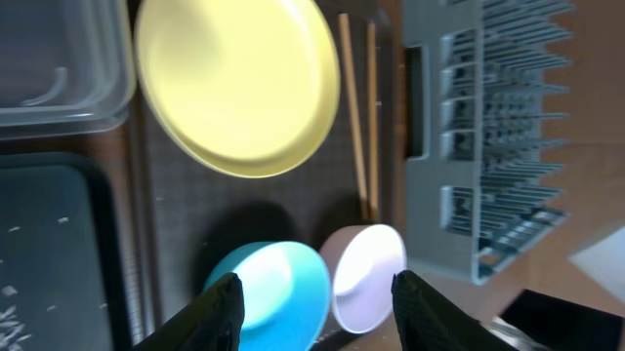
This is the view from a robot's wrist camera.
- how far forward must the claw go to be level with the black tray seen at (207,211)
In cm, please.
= 15.8
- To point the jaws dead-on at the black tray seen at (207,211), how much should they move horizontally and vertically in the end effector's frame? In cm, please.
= left by 9.1 / down by 7.3
